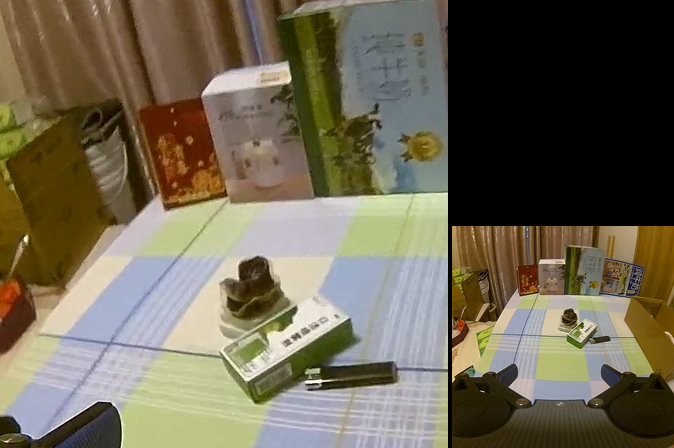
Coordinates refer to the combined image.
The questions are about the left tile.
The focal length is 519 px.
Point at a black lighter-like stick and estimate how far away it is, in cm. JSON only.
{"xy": [352, 376], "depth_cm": 44.7}
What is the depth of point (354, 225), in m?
0.660
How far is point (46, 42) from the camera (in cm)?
168.0
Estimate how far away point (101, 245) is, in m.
1.517
